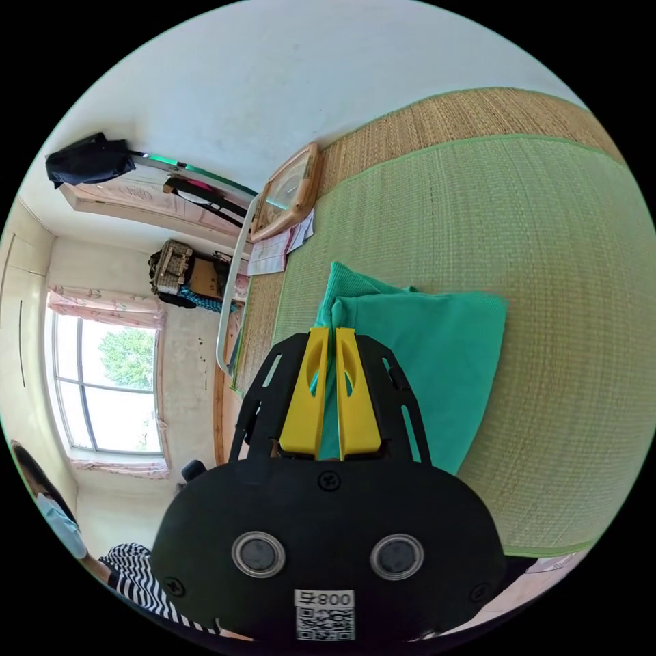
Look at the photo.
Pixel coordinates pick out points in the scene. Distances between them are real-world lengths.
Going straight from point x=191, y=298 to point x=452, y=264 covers 2858 mm.
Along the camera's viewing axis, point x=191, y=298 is 2189 mm out.
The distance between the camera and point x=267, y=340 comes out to 713 mm.
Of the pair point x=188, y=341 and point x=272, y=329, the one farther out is point x=188, y=341.
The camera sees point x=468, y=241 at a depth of 282 mm.
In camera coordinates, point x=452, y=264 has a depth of 307 mm.
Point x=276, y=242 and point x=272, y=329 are 375 mm apart.
